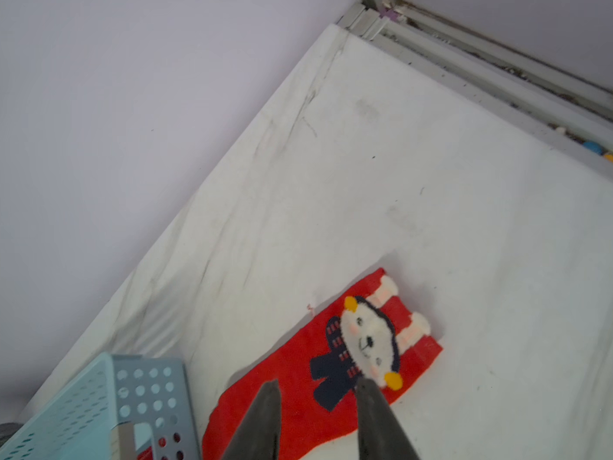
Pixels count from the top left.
Q1. The surface at column 375, row 365 — depth? Reply in plain English.
A1. 21.2 cm.

Q2. I need to know which is nearer the camera, the surface at column 447, row 216 or the surface at column 98, row 7. Reply in plain English.
A2. The surface at column 447, row 216 is closer to the camera.

Q3. What is the direct line distance between the surface at column 431, row 24 and the surface at column 280, row 137? Reply in plain English.
A3. ~20.8 cm

Q4. the depth at the surface at column 280, row 137? Reply in plain English.
A4. Approximately 35.9 cm.

Q5. Between the surface at column 431, row 24 and the surface at column 431, row 253, which is further from where the shot was taken? Reply in plain English.
A5. The surface at column 431, row 24 is farther.

Q6. Find the distance between the surface at column 569, row 15 and the camera. Reply in plain English.
A6. Estimated at 20.9 cm.

